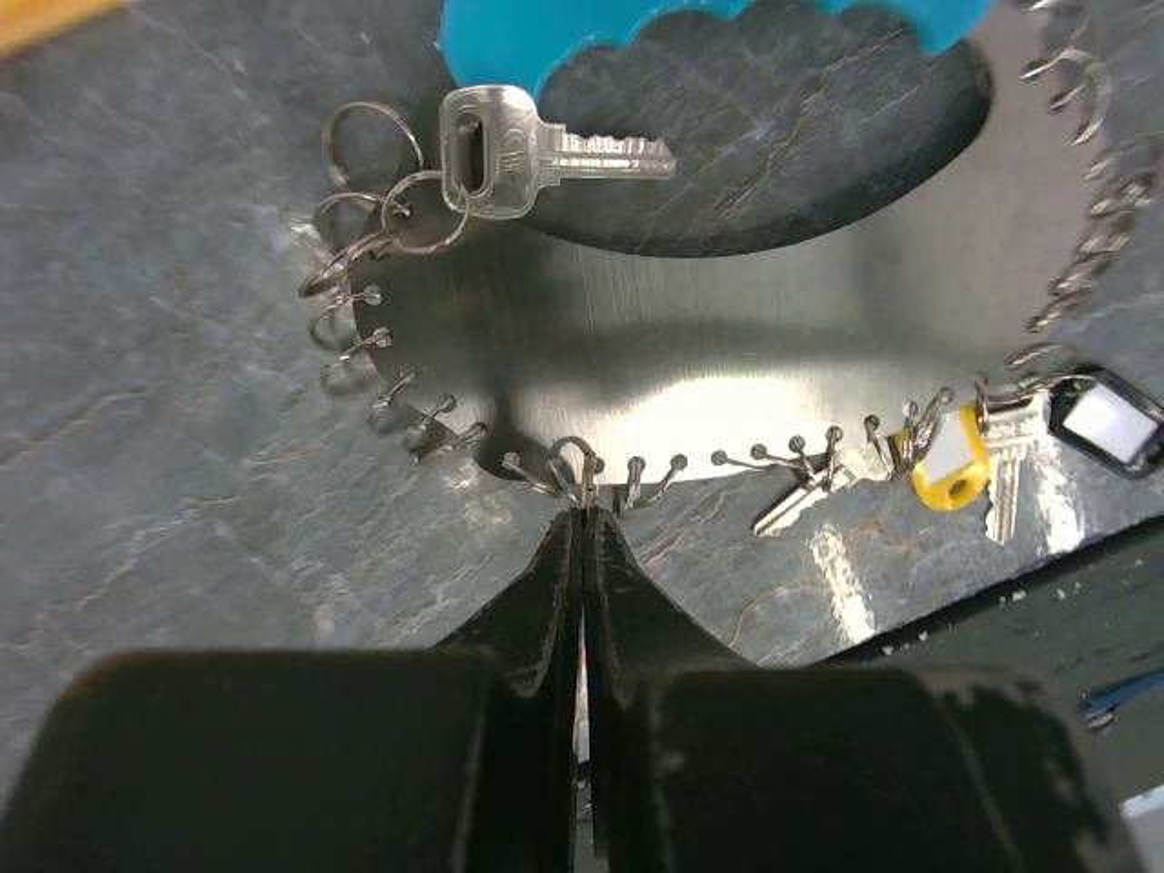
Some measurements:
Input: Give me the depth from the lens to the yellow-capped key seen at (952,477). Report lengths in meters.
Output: 0.196 meters
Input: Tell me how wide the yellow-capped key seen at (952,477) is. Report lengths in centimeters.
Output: 2.2 centimeters
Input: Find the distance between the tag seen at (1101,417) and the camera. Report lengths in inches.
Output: 7.8 inches
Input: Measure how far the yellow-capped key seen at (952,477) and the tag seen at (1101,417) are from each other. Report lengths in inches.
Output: 1.8 inches
